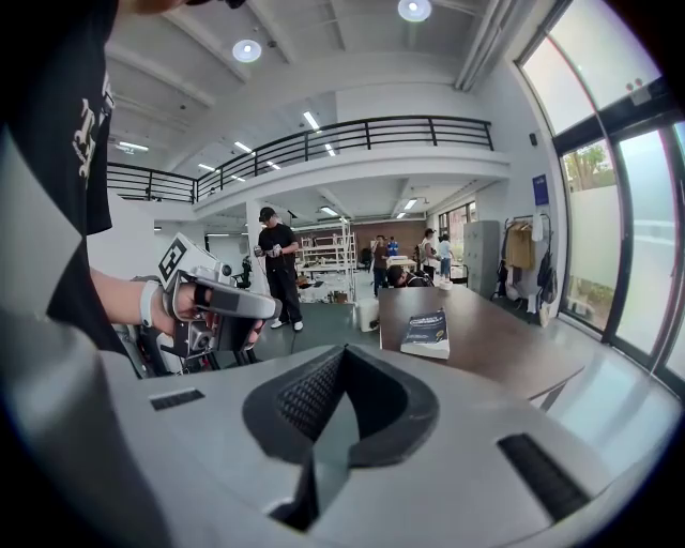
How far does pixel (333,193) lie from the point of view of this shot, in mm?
4235

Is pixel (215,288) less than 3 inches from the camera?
No.

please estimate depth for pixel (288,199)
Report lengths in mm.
4421

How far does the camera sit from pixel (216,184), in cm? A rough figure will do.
366

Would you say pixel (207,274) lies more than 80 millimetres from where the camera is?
Yes.

